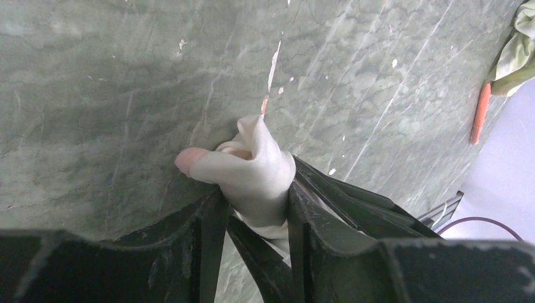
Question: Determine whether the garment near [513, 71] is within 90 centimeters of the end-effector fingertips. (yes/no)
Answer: Yes

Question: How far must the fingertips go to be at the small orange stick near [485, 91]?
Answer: 38.6 centimeters

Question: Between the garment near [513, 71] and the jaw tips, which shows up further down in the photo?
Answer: The jaw tips

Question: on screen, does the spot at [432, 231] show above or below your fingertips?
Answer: Below

